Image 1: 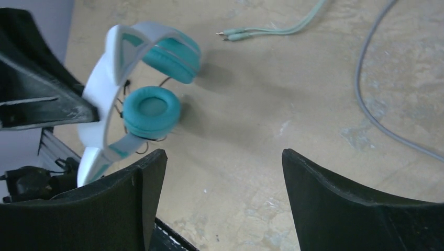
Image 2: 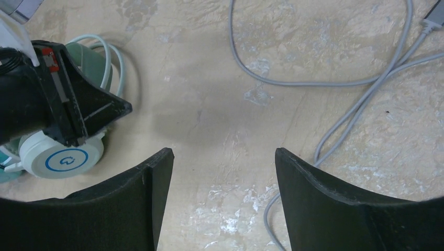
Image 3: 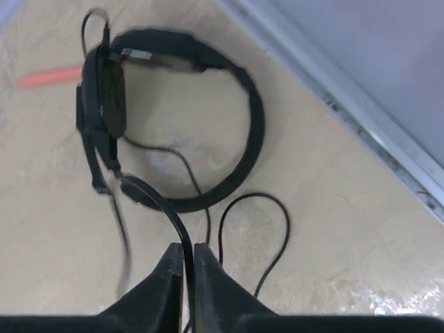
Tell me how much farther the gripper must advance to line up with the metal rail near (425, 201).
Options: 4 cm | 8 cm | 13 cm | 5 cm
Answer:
13 cm
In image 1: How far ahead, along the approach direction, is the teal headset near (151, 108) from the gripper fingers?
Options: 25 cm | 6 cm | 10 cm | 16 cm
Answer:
16 cm
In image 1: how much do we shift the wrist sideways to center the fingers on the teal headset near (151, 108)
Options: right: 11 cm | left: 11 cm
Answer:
left: 11 cm
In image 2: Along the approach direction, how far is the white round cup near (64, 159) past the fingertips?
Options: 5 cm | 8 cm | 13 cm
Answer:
8 cm
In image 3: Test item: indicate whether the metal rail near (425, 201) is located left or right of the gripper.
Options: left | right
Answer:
right
